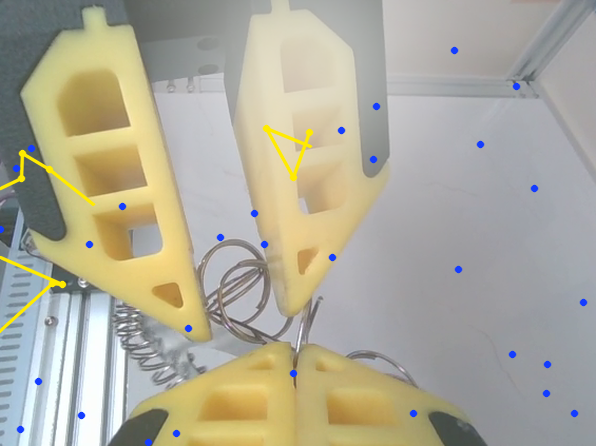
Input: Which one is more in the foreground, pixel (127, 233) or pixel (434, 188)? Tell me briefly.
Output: For pixel (127, 233) versus pixel (434, 188), closer to the camera is pixel (127, 233).
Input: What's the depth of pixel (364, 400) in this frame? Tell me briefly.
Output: The range from the camera to pixel (364, 400) is 3 inches.
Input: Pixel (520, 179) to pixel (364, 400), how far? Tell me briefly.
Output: As the crow flies, pixel (520, 179) to pixel (364, 400) is 26 inches.
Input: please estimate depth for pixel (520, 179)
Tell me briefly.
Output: In camera coordinates, pixel (520, 179) has a depth of 25 inches.
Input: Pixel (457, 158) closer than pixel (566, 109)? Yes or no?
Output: yes
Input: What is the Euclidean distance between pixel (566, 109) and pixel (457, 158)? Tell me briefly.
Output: The distance of pixel (566, 109) from pixel (457, 158) is about 12 inches.
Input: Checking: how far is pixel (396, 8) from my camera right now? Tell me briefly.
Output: The camera sees pixel (396, 8) at a depth of 26 inches.
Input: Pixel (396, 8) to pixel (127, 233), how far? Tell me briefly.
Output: Pixel (127, 233) lies at a distance from pixel (396, 8) of about 28 inches.
